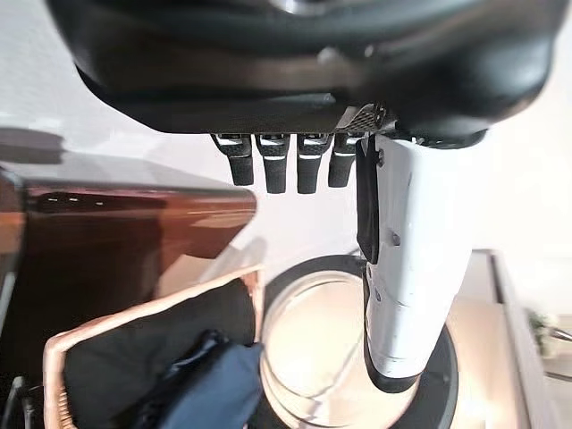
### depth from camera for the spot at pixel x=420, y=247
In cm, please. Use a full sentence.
The camera is separated from the spot at pixel x=420, y=247 by 6.4cm.

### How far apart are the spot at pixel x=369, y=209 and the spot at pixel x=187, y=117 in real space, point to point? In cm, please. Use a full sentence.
Measured in 3D, the distance from the spot at pixel x=369, y=209 to the spot at pixel x=187, y=117 is 5.1cm.

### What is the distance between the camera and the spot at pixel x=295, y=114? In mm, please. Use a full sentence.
The camera sees the spot at pixel x=295, y=114 at a depth of 63mm.

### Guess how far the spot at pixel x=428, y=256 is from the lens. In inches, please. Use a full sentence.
Seen from the camera, the spot at pixel x=428, y=256 lies at a depth of 2.5in.

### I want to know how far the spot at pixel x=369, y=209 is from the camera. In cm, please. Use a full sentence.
In camera coordinates, the spot at pixel x=369, y=209 has a depth of 8.0cm.

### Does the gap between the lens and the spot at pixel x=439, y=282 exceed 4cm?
yes

